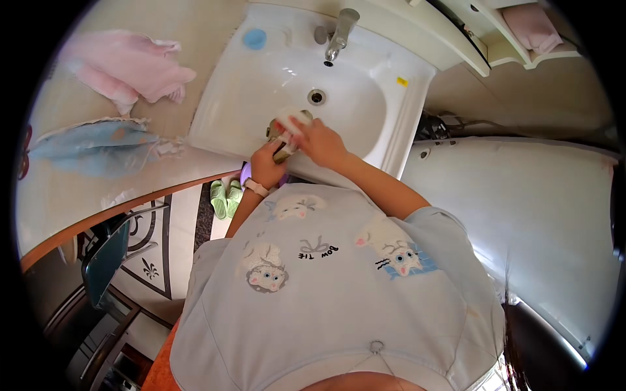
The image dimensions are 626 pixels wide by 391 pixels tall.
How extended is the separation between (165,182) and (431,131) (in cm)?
96.7

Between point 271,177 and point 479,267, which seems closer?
point 479,267

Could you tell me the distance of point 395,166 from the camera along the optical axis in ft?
1.731

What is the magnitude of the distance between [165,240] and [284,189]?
5.232 feet

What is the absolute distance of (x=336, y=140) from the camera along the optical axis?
37.7cm

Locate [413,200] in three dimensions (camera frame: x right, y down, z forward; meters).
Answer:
(0.159, -0.014, 0.325)

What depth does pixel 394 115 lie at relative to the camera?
20.17 inches

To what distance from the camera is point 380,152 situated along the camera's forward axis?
54.2cm

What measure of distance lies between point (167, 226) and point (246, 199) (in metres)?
1.469

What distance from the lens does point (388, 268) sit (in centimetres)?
18.7

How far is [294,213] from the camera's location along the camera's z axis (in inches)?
11.50

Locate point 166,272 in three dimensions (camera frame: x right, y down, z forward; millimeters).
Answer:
(-1463, 597, 1370)

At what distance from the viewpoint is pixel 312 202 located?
0.336 meters

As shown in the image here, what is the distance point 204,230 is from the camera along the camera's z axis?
51.80 inches

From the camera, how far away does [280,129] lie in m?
0.402

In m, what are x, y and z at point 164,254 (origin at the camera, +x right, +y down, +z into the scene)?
(-1.420, 0.412, 1.339)

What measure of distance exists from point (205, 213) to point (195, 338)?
1.368 meters

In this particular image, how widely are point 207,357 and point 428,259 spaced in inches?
10.18

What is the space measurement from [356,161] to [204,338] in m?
0.367
